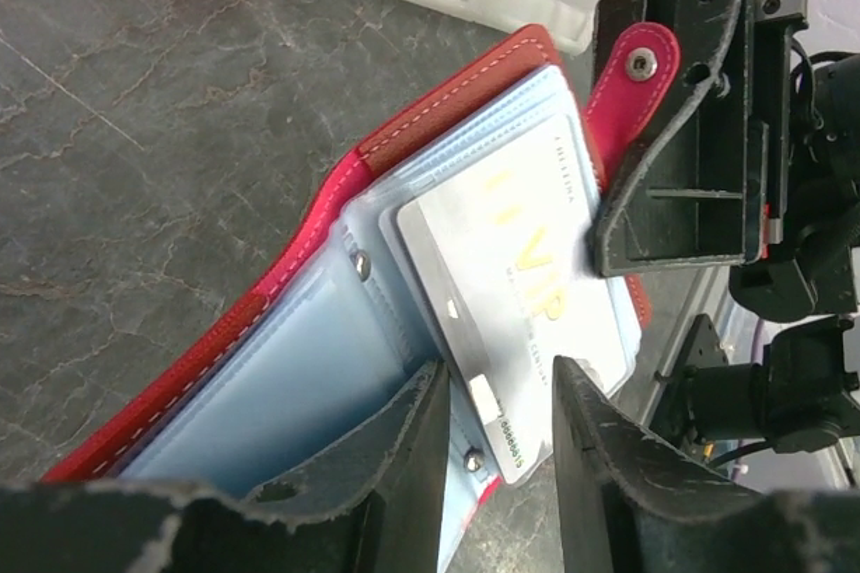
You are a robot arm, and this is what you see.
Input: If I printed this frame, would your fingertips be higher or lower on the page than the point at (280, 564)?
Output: higher
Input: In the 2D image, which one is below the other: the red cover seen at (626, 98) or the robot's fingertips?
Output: the robot's fingertips
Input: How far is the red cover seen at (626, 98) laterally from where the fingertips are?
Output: right 3.9 centimeters
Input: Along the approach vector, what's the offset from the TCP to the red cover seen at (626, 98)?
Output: 8.2 centimeters
